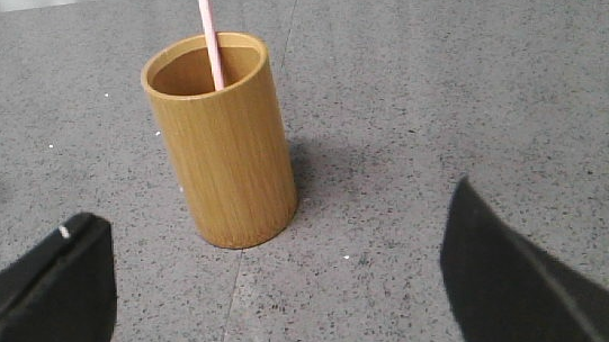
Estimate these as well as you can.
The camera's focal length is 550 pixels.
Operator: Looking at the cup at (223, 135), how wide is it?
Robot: ~7.5 cm
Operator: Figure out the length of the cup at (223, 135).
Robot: ~15.0 cm
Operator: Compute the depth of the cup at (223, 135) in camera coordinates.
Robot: ~33.1 cm
